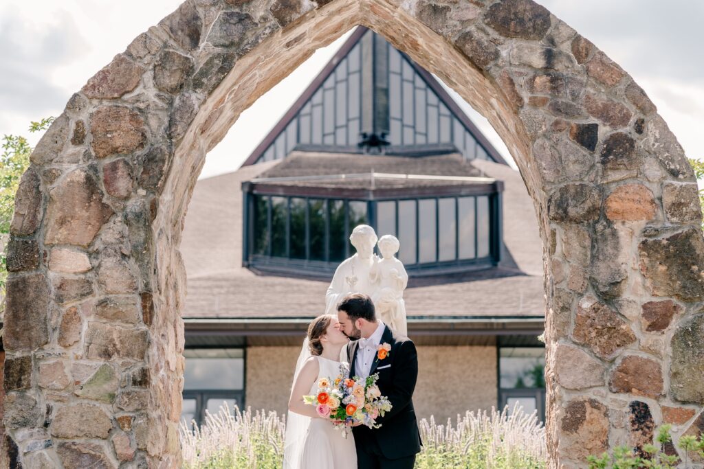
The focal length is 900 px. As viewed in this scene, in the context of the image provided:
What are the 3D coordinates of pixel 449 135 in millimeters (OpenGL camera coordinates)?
(2611, 2657, -24250)

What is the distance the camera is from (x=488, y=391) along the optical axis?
14.8 metres

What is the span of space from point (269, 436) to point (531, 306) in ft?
17.9

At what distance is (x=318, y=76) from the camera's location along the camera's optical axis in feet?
77.9

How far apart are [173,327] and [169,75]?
1.90 metres

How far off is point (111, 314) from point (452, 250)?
11716mm

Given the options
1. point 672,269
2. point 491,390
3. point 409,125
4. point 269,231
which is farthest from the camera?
point 409,125

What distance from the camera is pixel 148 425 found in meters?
6.06

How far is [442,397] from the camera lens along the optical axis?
1454 centimetres

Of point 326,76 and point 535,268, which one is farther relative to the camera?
point 326,76

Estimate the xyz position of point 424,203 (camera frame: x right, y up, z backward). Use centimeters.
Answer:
(140, 60, -1744)

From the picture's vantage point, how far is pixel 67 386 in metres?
6.08

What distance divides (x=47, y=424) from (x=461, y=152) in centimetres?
1706

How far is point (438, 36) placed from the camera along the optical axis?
646 centimetres

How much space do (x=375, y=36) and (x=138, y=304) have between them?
17.0m

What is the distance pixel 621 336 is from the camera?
234 inches

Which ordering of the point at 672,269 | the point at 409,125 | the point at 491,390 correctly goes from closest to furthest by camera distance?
the point at 672,269 → the point at 491,390 → the point at 409,125

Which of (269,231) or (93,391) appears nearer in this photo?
(93,391)

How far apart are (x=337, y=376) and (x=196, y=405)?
10017mm

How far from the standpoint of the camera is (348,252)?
1733 cm

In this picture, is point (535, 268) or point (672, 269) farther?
point (535, 268)

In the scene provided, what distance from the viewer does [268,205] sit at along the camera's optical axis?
1766 cm

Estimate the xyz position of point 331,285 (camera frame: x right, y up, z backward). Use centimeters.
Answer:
(-17, -44, -775)
